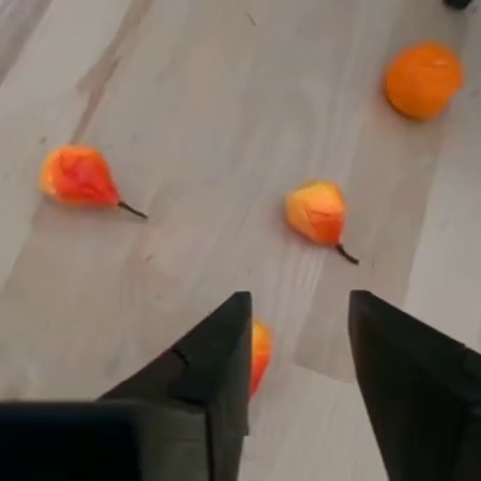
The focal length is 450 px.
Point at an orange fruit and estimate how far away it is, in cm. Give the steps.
Pixel: (425, 73)
Edge pixels: (399, 109), (447, 49)
Apparent size = sqrt((447 - 399)^2 + (109 - 49)^2) = 77 px
Physical size ≈ 4.1 cm
Distance from the camera = focal length * physical size / apparent size = 450 * 4.1 / 77 = 24.0 cm
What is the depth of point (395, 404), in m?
0.078
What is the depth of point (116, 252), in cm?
21.9
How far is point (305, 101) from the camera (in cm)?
25.9
